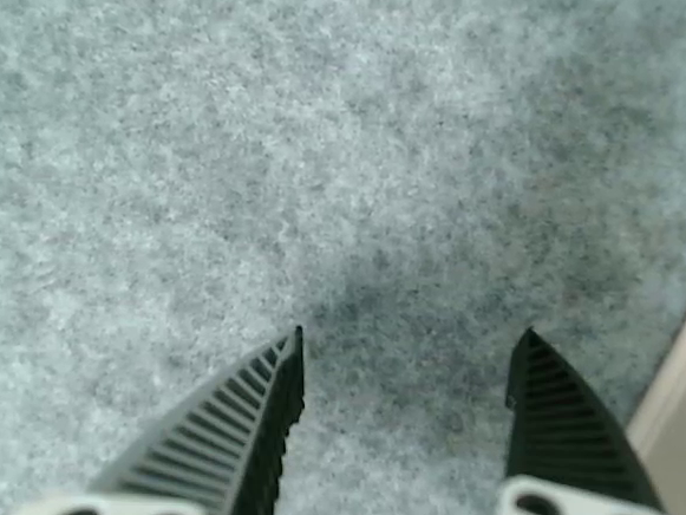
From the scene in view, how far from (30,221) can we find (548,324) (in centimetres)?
13.9

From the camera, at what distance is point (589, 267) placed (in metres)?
0.141

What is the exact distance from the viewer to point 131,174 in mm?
136

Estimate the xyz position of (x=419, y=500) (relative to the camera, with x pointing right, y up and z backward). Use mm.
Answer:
(23, -72, -162)

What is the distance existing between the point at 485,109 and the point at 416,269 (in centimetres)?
4.4

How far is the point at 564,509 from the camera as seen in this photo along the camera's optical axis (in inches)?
2.85

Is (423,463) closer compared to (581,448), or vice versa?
(581,448)

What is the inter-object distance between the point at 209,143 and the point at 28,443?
0.347 feet

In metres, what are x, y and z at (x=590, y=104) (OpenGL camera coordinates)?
(0.060, 0.037, -0.129)

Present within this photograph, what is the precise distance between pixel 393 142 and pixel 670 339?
0.093 meters

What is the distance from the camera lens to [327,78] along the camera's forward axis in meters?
0.129

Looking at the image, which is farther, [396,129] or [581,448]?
[396,129]

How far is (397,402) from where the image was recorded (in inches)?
5.98

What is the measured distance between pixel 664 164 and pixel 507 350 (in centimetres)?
6.1

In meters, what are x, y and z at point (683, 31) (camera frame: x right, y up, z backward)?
(0.079, 0.053, -0.124)

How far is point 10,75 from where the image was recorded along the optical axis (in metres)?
0.129

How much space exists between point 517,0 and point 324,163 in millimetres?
58

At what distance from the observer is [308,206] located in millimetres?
138

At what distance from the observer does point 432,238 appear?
13.9cm

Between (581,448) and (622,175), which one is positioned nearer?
(581,448)

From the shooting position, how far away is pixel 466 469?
0.520ft
